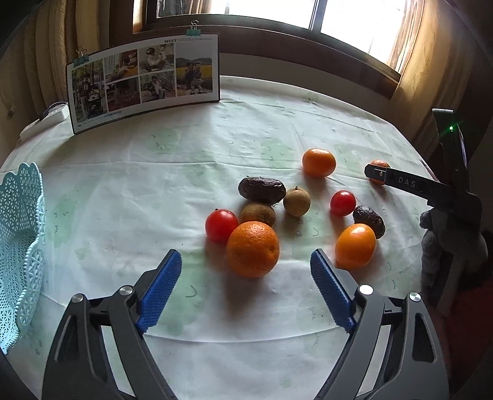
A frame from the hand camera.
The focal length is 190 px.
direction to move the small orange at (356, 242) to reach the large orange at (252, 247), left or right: left
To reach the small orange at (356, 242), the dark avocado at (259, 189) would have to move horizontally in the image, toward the right.
